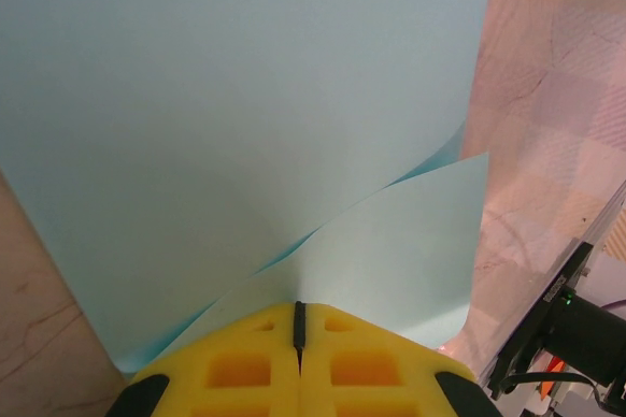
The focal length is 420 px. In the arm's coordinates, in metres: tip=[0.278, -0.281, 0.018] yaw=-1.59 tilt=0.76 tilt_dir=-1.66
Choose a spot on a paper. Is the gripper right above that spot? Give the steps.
Paper: pixel (190, 85)
Spot straight below the gripper: (290, 320)
Gap right in the picture ≈ -0.017 m
Gap up in the picture ≈ 0.059 m
Picture right, in the arm's axes = (cos(yaw), sin(yaw)) = (cos(-1.59), sin(-1.59)) = (-0.019, -1.000)
Picture up, in the arm's axes = (-sin(yaw), cos(yaw)) = (1.000, -0.019)
Move = gap right × picture right + gap up × picture up = -0.017 × (-0.019, -1.000) + 0.059 × (1.000, -0.019) = (0.059, 0.016) m
Goal = tip + move = (0.278, -0.281) + (0.059, 0.016) = (0.337, -0.265) m
Length of the move = √(0.059² + 0.016²) = 0.061 m
Lined up (within 0.02 m)? 0.061 ≥ 0.02, so no
